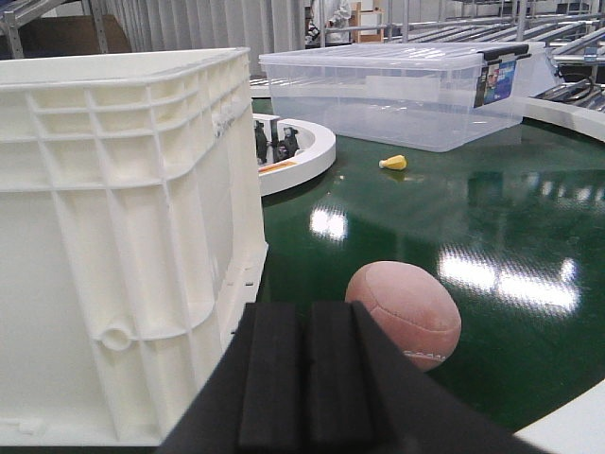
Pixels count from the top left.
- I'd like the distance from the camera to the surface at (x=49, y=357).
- 27 centimeters
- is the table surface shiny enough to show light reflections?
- Yes, bright glare spots show on it.
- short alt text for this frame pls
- Gripper view of a tabletop with bins and a pinkish round object
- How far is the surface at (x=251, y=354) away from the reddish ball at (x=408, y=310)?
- 23 centimeters
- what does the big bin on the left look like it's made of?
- It looks like white molded plastic.
